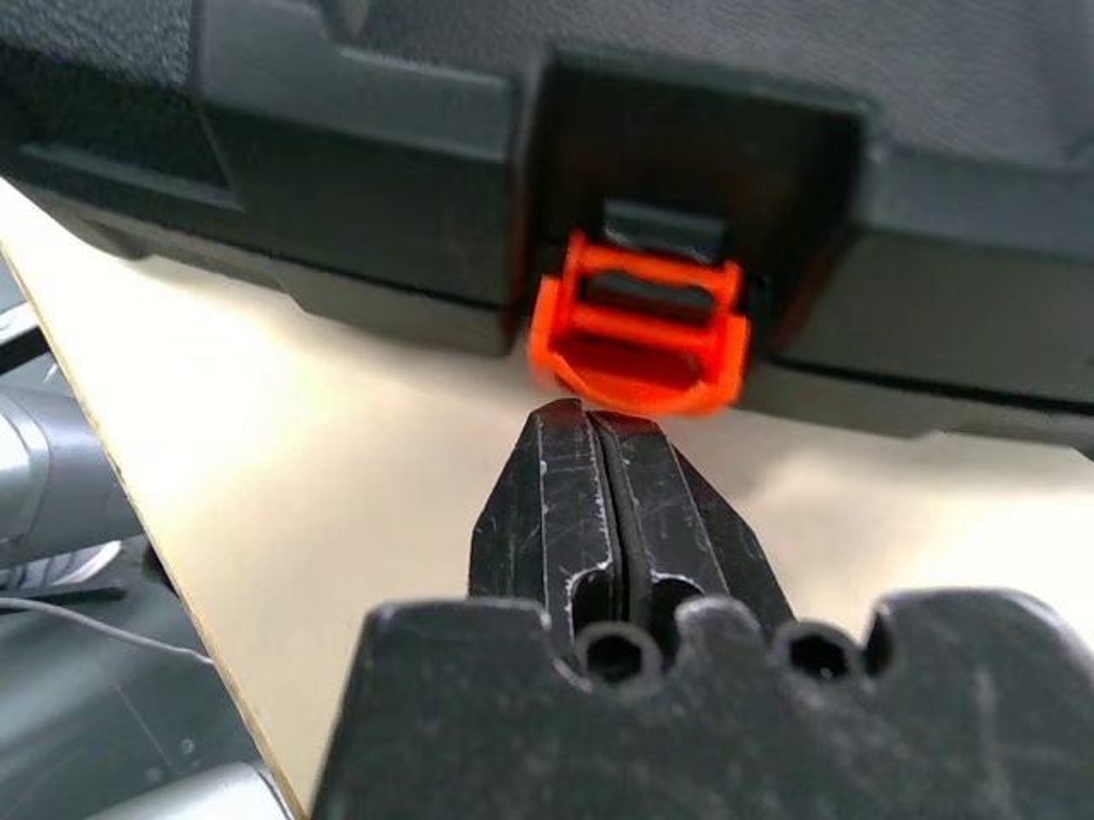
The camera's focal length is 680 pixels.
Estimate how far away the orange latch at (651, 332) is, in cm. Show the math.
True span ~ 2.7 cm
Edges: (535, 309), (746, 351)
Span in pixels = sqrt((746 - 535)**2 + (351 - 309)**2) = 215 px
Depth = focal length * true span / span in pixels = 680 * 2.7 / 215 = 8.5 cm
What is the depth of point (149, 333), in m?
0.115
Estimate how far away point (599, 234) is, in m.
0.084
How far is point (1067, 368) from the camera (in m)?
0.082
